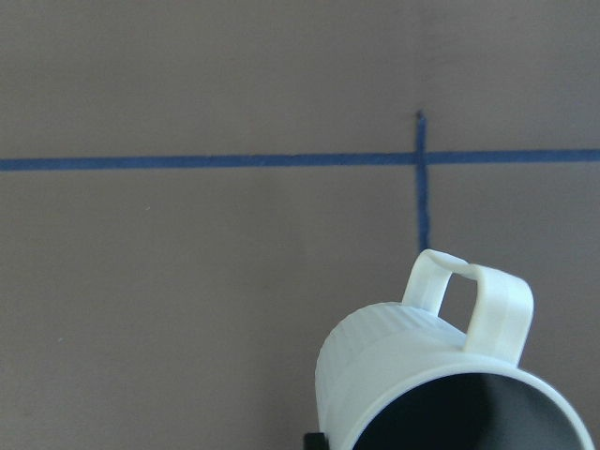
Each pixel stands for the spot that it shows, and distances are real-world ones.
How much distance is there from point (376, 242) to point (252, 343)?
128 mm

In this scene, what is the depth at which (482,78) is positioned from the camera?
0.35 m

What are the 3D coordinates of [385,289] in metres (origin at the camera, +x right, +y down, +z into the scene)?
(0.068, 0.049, 0.348)

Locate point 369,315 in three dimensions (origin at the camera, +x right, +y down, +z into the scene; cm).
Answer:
(3.7, 4.7, 23.4)

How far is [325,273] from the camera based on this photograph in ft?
1.14

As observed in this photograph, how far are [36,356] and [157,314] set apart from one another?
0.10 meters

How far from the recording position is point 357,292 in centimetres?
34.8

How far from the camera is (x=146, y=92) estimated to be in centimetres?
34.8

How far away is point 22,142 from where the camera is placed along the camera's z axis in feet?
1.14

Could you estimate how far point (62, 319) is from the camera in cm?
35.0

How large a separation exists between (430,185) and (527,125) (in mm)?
91

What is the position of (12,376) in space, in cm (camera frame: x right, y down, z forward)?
(-23.3, 12.0, 35.0)

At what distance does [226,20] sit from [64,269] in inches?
9.36

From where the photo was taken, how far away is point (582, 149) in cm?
34.7

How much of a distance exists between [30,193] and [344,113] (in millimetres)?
259

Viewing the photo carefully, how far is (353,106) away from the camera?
0.35 m

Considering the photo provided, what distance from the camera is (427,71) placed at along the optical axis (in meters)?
0.35

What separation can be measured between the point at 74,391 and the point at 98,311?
0.07 m
